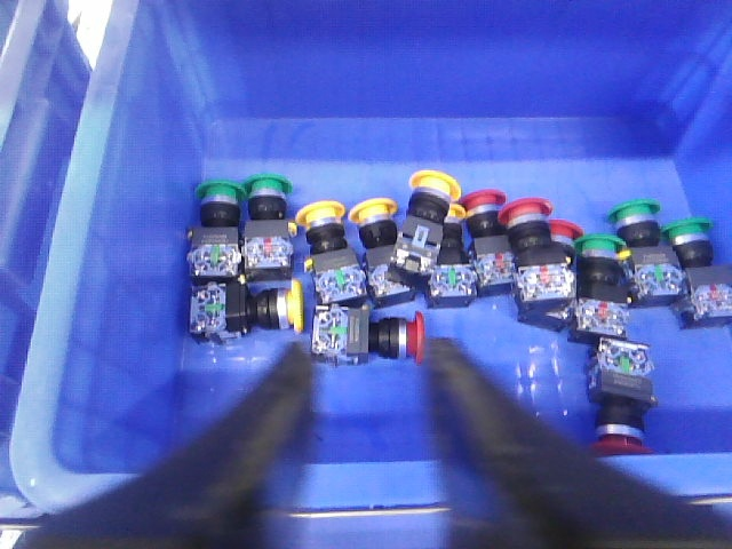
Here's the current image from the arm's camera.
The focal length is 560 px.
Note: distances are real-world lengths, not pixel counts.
Query: Give an estimate of the distance between the spot at (715, 275) and the spot at (384, 84).
Result: 27.6 centimetres
Query: is the spot at (26, 276) more distant from the lens than the spot at (384, 84)
Write 1 for yes and 0 for no.
Result: 0
Query: Is the spot at (342, 63) in excess of 70 centimetres from the lens? Write 1 for yes and 0 for no.
Result: 0
Query: How far is the spot at (687, 182) from where the picture was taken?
Result: 45.7 centimetres
